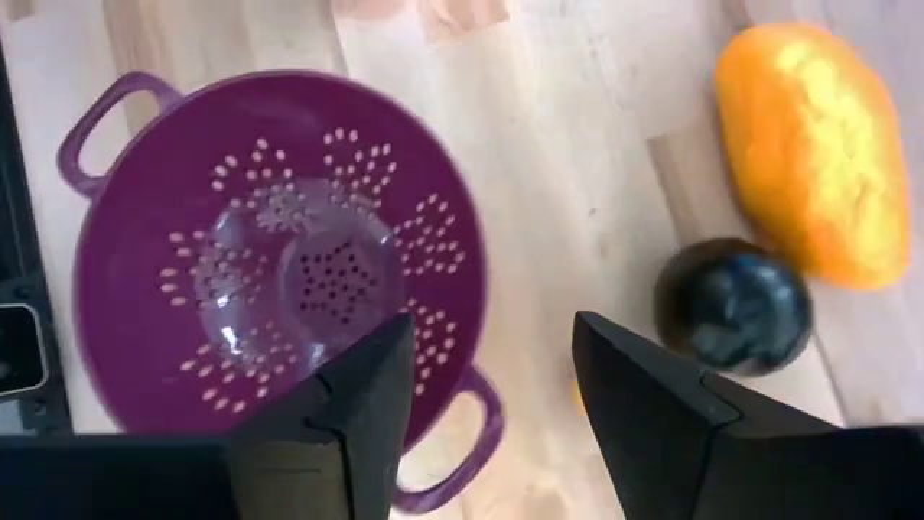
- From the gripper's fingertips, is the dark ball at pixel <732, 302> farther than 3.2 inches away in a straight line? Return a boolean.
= true
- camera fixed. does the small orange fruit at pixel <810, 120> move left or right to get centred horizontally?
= left
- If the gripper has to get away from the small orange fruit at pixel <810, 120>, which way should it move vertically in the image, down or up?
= down
